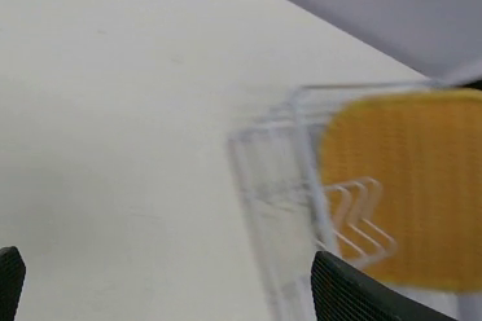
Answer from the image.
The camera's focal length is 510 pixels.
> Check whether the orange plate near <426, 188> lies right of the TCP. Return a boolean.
true
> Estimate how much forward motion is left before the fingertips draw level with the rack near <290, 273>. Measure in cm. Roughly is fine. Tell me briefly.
That'd be 21 cm.
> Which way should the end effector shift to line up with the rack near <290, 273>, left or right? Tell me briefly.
Right!
